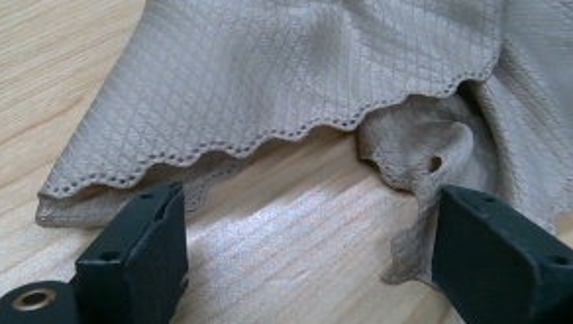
What distance is the surface at x=265, y=110 from the camera at?
10.1 cm

Say the depth of the surface at x=132, y=44.
10.4 cm

Which would the camera see as farther away: the surface at x=63, y=0 or the surface at x=450, y=220?
the surface at x=63, y=0

Need the closer of the surface at x=144, y=195 and the surface at x=550, y=116 to the camera.
the surface at x=144, y=195

does the surface at x=8, y=187 sit further than 20 cm away from the lens
Reply YES or NO.
NO

